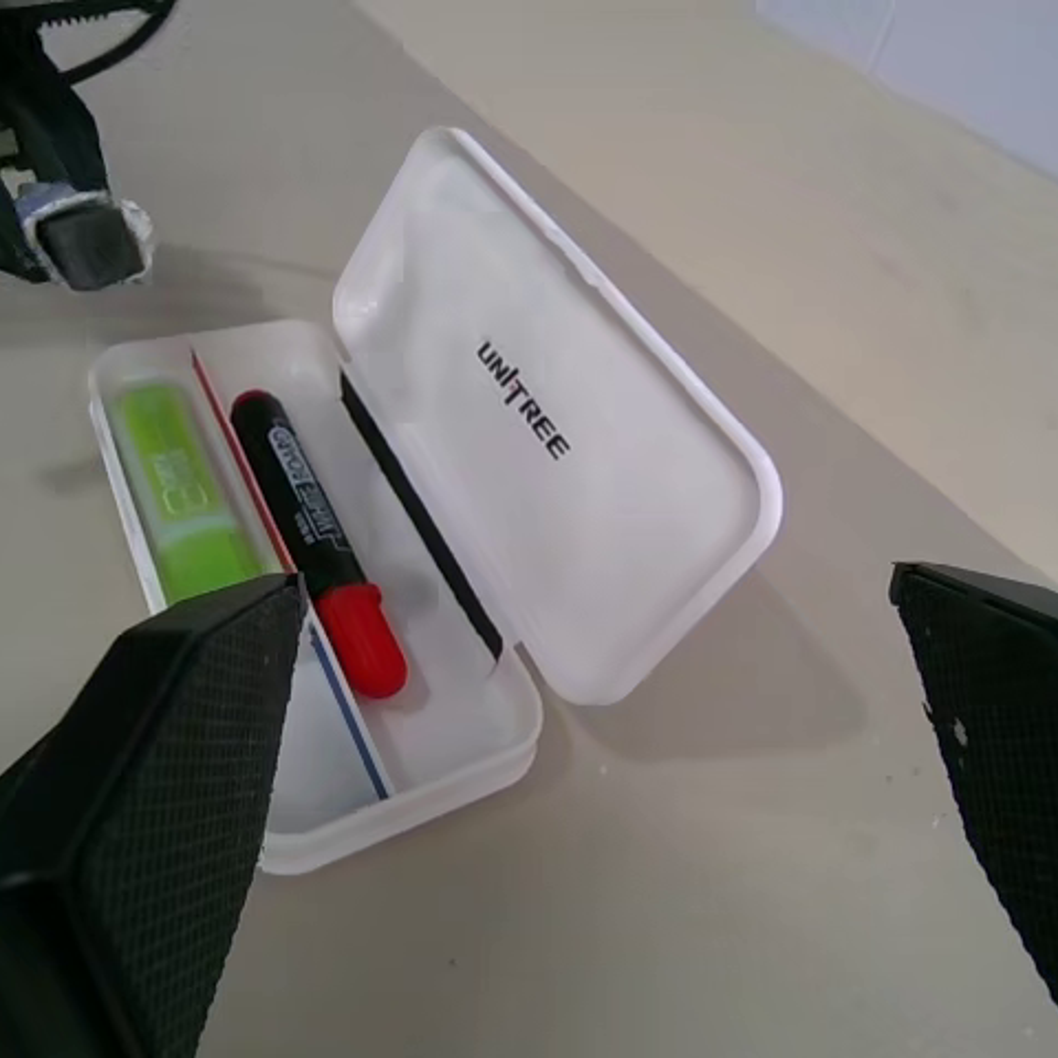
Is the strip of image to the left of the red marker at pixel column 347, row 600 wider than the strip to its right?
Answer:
no
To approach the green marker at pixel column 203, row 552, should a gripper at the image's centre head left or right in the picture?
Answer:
left
